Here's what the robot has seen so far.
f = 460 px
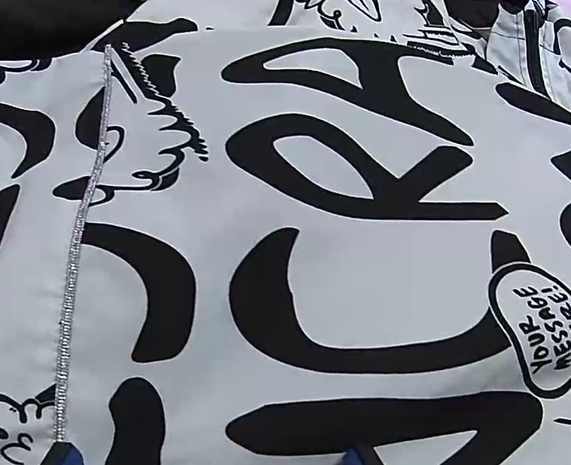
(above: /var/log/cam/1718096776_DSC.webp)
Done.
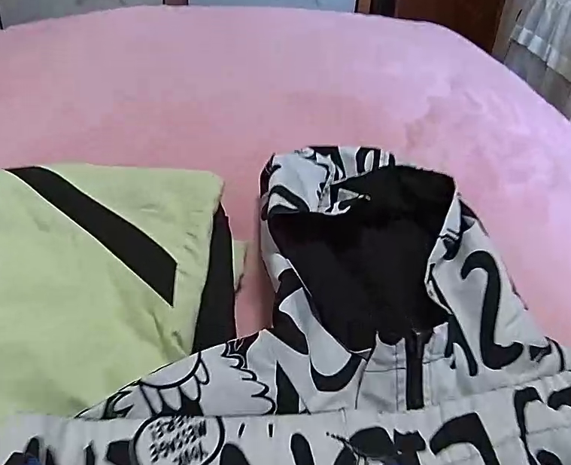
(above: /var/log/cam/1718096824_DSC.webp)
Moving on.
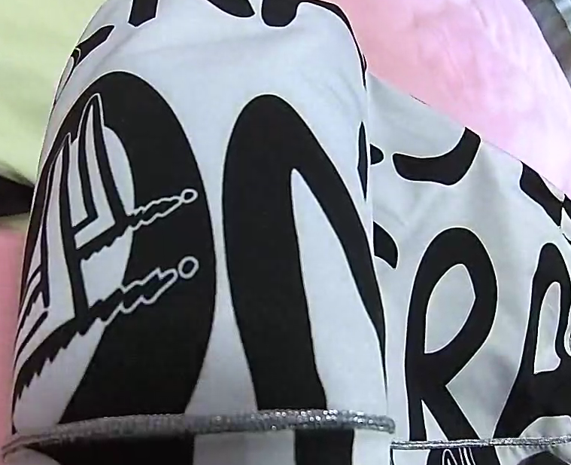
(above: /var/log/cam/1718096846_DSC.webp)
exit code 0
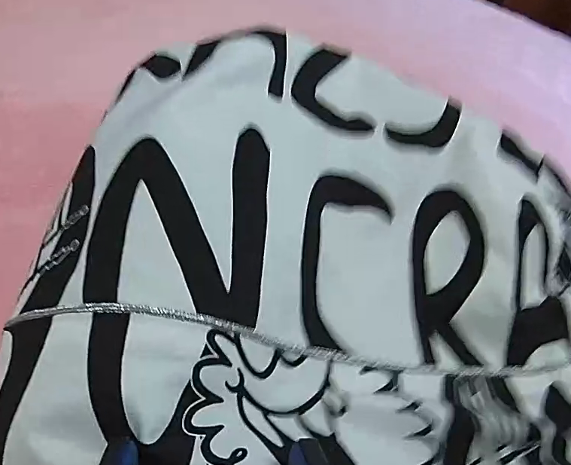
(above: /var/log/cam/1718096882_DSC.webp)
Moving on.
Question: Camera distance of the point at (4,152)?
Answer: about 0.299 m

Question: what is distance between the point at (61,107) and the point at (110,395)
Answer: about 0.330 m

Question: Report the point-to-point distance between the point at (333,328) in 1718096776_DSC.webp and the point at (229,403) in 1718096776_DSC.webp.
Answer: about 0.037 m

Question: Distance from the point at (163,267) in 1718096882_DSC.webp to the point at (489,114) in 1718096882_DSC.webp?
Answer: about 0.482 m

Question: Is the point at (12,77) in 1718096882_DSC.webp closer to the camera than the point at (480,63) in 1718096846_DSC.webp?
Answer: yes

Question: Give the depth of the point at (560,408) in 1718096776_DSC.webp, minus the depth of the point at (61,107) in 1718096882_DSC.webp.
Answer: -0.222 m

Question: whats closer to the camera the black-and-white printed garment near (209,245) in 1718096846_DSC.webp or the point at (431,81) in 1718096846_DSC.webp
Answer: the black-and-white printed garment near (209,245) in 1718096846_DSC.webp

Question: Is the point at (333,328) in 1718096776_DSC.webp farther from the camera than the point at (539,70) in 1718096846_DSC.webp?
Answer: no

